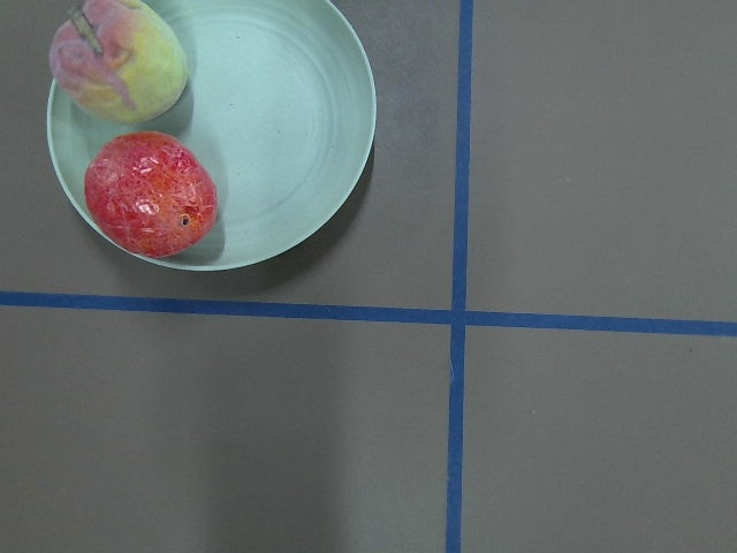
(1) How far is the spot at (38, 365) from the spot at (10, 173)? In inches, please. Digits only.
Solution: 5.7
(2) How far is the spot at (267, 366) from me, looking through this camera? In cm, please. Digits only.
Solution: 37.8
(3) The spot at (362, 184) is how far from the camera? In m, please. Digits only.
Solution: 0.393
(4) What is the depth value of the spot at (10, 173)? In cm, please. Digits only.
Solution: 39.2
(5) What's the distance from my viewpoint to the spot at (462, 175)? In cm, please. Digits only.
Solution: 39.5
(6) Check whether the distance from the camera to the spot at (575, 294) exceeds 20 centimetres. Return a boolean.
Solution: True
